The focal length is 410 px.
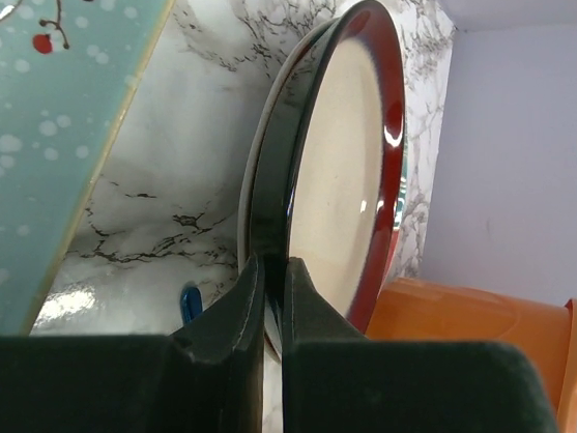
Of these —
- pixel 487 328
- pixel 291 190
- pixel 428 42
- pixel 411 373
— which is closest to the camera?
pixel 411 373

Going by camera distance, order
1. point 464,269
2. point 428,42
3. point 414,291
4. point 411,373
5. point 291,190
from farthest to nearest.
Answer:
point 464,269, point 428,42, point 414,291, point 291,190, point 411,373

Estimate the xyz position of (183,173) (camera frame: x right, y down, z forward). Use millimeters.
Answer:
(-44, -18, 173)

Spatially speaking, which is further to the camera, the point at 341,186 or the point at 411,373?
the point at 341,186

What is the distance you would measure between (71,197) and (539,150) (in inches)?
21.94

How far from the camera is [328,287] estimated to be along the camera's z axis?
0.847 ft

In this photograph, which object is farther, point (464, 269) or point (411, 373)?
point (464, 269)

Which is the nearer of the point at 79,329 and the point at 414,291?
the point at 79,329

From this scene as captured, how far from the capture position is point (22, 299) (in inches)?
3.60

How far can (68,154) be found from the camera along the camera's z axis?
9.4cm

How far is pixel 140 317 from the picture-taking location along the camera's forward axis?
0.547 ft

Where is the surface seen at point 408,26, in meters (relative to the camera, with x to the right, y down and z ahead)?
(0.110, -0.174, 0.366)

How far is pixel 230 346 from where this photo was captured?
0.071m

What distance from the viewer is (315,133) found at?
0.213 meters

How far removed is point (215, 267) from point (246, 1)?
12.6cm

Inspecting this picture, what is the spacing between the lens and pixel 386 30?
0.227m

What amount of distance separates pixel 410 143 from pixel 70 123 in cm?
38.2

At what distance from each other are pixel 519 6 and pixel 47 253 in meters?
0.524

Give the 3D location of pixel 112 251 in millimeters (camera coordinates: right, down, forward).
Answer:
(-65, 13, 151)

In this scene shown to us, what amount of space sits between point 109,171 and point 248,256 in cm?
5.9

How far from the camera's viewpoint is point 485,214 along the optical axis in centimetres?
54.4

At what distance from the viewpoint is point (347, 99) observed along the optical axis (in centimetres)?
23.6

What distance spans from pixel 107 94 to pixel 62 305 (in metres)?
0.080
